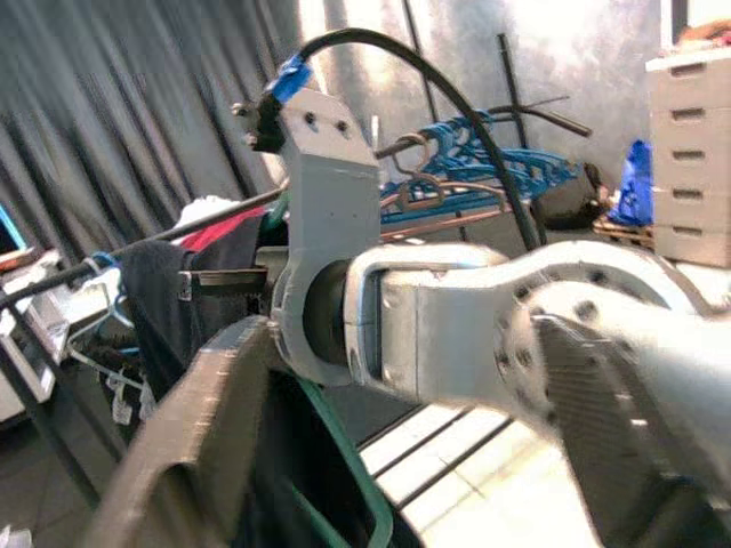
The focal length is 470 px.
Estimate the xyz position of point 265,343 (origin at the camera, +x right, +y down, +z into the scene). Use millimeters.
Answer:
(-21, 16, 100)

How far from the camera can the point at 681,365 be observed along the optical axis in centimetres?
10.7

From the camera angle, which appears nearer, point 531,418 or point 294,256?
point 531,418

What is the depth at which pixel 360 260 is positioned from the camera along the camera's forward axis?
0.175 metres

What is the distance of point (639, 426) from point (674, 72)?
4.514 ft

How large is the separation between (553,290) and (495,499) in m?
1.007

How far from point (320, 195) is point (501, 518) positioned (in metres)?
0.977

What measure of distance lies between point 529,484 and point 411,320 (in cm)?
100.3

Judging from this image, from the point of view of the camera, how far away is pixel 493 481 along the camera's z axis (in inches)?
39.82

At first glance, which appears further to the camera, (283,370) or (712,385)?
(283,370)

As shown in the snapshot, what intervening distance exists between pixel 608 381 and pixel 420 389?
85 millimetres

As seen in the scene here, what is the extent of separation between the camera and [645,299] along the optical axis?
0.119 meters

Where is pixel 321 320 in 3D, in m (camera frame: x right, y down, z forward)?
(-0.018, 0.021, 0.188)

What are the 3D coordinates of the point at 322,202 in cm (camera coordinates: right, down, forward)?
(-1.8, -2.8, 19.7)

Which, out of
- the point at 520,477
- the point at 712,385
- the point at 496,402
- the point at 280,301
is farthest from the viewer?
the point at 520,477

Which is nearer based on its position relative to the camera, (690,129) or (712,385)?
(712,385)

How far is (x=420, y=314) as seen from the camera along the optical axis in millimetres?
156

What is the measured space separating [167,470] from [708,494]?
0.075m

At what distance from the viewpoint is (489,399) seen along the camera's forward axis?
0.143 m

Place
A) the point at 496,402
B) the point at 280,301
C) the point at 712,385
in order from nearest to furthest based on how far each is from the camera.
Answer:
the point at 712,385, the point at 496,402, the point at 280,301

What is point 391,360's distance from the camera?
169mm

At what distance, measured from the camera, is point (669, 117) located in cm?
117.5

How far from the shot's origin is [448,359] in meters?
0.151
